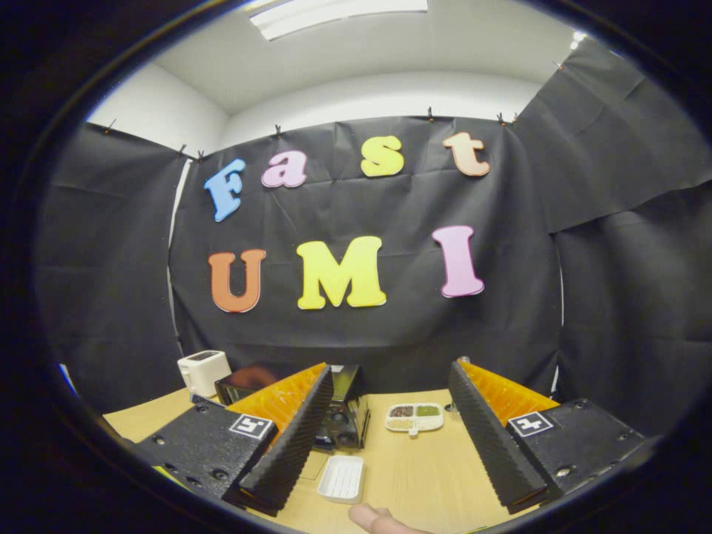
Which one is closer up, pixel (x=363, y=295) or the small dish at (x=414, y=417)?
The small dish at (x=414, y=417).
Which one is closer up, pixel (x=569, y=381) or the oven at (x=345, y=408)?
The oven at (x=345, y=408).
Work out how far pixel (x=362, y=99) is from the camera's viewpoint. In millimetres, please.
1147mm.
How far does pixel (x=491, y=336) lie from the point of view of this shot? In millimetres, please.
788mm.
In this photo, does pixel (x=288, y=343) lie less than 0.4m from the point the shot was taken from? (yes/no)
No.
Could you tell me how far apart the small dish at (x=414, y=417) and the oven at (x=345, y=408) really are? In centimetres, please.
29cm.
